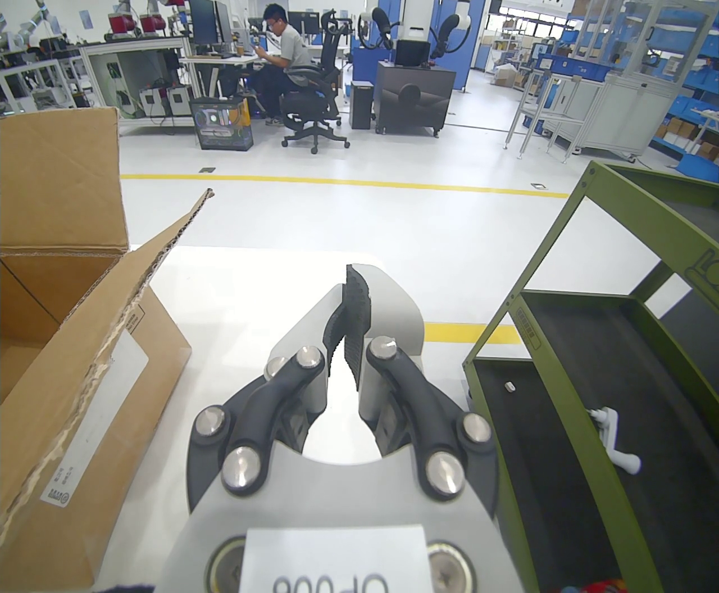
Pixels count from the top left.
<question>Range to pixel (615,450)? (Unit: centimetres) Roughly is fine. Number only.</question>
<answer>42</answer>
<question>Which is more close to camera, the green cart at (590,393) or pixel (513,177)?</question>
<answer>green cart at (590,393)</answer>
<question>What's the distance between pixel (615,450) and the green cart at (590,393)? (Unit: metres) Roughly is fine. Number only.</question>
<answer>0.12</answer>
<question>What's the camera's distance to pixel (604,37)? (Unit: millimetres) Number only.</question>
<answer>2361</answer>
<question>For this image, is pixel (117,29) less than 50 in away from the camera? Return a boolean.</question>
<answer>false</answer>
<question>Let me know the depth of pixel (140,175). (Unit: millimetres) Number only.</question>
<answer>2133</answer>
